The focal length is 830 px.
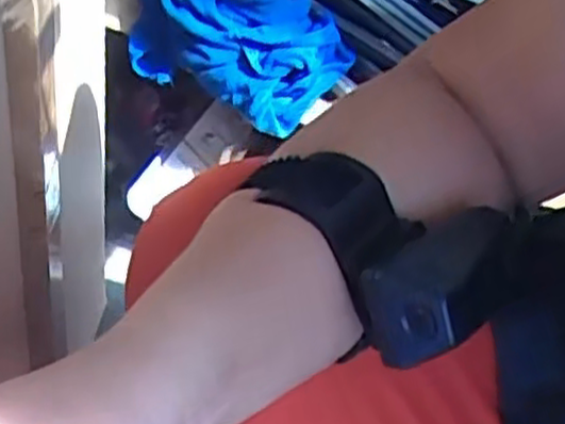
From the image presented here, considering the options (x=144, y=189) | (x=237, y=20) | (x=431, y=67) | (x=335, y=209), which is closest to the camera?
(x=335, y=209)

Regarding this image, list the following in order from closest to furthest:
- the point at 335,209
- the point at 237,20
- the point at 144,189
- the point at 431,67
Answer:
the point at 335,209
the point at 431,67
the point at 237,20
the point at 144,189

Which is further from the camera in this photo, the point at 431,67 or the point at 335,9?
the point at 335,9

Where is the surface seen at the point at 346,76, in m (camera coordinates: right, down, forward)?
(0.054, -0.115, 0.699)

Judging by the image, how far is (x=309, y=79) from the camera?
675mm

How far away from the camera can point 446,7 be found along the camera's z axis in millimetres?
747

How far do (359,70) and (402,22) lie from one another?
0.249 feet

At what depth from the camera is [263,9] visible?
2.209 feet

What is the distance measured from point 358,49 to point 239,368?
0.489m

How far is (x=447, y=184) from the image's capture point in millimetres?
316

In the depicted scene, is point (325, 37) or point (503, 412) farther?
point (325, 37)

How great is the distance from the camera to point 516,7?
34.5 centimetres

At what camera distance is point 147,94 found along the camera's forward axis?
878 millimetres

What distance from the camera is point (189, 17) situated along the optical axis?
0.683m

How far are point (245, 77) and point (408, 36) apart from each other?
0.559ft

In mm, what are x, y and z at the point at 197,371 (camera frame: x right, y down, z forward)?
(-25, 46, 243)

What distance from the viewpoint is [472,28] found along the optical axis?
358 mm

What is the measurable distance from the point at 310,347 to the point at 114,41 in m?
0.532

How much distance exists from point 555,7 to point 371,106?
0.263ft

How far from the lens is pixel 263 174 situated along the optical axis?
308 mm

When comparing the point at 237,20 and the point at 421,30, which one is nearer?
the point at 237,20

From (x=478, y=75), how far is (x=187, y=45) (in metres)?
0.403

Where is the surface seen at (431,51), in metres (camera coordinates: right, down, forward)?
(0.065, -0.070, 0.364)
